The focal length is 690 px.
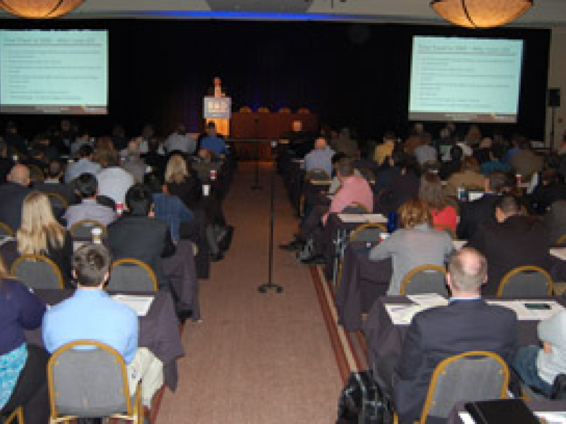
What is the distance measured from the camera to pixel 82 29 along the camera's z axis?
18.3 meters

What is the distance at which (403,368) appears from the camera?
11.7 ft

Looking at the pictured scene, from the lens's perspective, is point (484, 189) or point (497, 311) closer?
point (497, 311)

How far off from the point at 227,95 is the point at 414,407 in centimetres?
1668

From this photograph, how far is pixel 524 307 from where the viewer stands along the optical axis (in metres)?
4.35

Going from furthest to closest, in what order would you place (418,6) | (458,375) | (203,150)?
(418,6) → (203,150) → (458,375)

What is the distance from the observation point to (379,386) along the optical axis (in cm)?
402

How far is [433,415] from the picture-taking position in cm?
345

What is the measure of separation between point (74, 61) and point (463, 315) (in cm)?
1681

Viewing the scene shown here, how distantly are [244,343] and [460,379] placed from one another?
2.84m

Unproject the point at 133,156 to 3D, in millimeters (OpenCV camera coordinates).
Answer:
(-2274, -843, 10442)

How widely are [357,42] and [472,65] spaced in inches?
127

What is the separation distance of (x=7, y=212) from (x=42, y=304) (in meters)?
3.15

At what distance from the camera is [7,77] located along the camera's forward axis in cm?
1842

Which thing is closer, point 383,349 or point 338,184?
point 383,349

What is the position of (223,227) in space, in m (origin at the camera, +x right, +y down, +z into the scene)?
(-0.80, 0.21, 9.34)

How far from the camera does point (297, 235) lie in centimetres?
954

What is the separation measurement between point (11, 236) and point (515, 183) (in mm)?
4940

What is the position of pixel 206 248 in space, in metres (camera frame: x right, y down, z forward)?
(-0.85, 0.41, 7.75)

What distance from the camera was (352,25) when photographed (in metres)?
19.4

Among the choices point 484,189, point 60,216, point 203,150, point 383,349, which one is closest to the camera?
point 383,349

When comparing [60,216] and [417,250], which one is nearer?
[417,250]

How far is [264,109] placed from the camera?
19.0 meters
